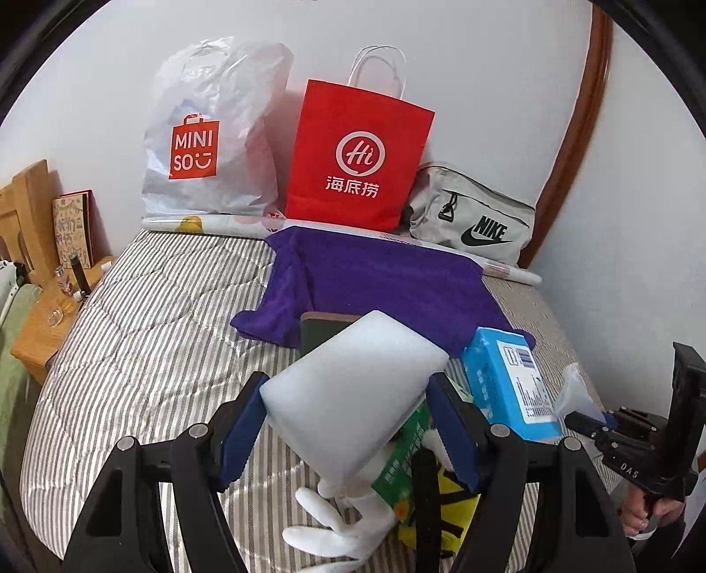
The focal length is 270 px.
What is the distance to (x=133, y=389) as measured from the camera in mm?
200

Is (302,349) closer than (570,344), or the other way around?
(302,349)

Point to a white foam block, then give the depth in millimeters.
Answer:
(353,392), 107 millimeters

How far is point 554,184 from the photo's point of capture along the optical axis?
0.574m

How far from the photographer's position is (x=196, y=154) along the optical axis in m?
0.315

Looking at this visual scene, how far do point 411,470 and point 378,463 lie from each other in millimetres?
26

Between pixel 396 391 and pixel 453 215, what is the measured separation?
19.39 inches

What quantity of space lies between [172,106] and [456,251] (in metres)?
0.584

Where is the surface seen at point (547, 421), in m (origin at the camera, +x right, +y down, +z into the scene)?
(0.221, 0.128, 0.221)

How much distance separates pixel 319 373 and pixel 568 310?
0.803 meters

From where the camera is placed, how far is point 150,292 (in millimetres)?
292

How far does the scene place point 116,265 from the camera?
0.303 metres

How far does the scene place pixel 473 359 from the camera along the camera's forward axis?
313 millimetres

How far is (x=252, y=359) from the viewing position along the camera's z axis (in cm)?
27.2

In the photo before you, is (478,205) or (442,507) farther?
(478,205)

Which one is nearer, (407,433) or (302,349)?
(407,433)

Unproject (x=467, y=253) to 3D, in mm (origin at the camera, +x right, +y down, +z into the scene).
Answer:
(249, -109, 523)

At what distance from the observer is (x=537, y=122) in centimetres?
47.0
